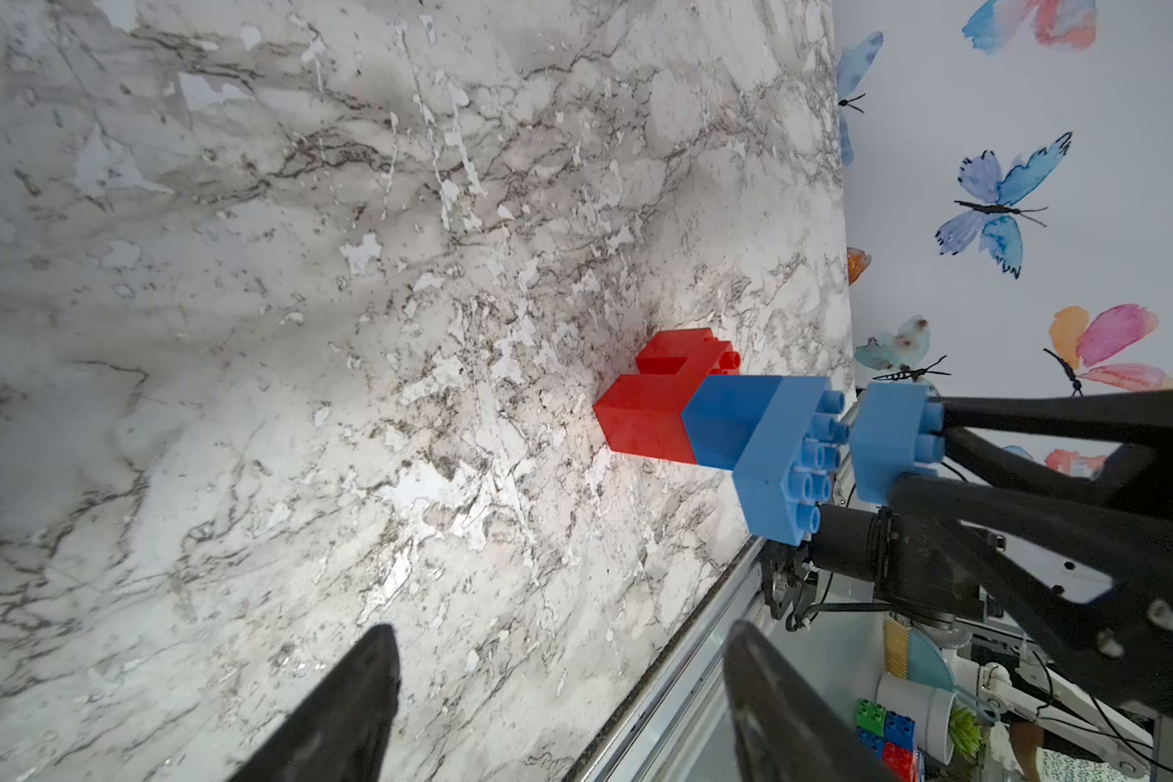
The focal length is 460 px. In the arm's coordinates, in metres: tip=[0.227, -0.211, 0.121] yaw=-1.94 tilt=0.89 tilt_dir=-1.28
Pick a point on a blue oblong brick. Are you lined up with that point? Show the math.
Blue oblong brick: at (780, 460)
Going straight down, the gripper lands at: (349, 529)
Gap right in the picture ≈ 0.108 m
Gap up in the picture ≈ 0.026 m
Picture right, in the arm's axes = (cos(yaw), sin(yaw)) = (cos(-1.94), sin(-1.94)) = (-0.361, -0.933)
Picture up, in the arm's axes = (-sin(yaw), cos(yaw)) = (0.933, -0.361)
Move = gap right × picture right + gap up × picture up = 0.108 × (-0.361, -0.933) + 0.026 × (0.933, -0.361) = (-0.015, -0.110) m
Goal = tip + move = (0.227, -0.211) + (-0.015, -0.110) = (0.212, -0.321) m
Distance to move = √((-0.015)² + (-0.110)²) = 0.111 m
Lined up (within 0.02 m)? 0.111 ≥ 0.02, so no
